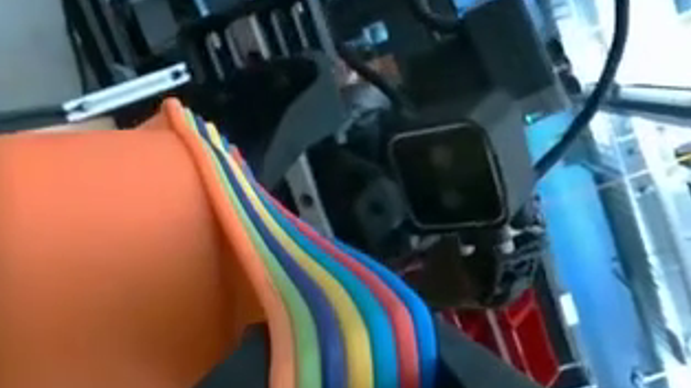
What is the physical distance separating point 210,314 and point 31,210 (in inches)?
1.31

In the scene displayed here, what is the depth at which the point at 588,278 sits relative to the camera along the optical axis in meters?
4.644

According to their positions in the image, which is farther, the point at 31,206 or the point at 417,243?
the point at 417,243

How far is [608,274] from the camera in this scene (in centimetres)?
462.1

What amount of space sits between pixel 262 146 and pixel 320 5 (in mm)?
63

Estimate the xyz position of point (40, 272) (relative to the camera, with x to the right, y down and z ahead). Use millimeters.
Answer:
(-48, 12, 107)

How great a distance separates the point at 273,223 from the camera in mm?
113

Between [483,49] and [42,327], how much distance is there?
0.885 feet

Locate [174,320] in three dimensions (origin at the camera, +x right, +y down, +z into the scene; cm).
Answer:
(-2.7, 2.0, 11.0)

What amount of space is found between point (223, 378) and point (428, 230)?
0.223 meters

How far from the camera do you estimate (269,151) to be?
23.9cm

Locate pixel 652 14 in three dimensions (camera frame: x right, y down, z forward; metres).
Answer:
(1.774, -1.042, 4.414)

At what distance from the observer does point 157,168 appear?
11.9cm

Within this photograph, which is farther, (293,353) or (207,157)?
(207,157)

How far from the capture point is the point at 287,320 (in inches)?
3.50

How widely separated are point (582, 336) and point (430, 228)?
4.694 meters

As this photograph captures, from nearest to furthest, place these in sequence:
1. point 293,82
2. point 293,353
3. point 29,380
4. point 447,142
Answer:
point 293,353
point 29,380
point 293,82
point 447,142

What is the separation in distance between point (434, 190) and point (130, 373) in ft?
0.652

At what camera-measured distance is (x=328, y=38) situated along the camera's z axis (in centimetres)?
26.8

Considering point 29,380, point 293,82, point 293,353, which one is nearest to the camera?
point 293,353

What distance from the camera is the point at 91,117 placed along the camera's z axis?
0.703 meters

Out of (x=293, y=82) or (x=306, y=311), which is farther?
(x=293, y=82)

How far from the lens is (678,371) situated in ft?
15.089
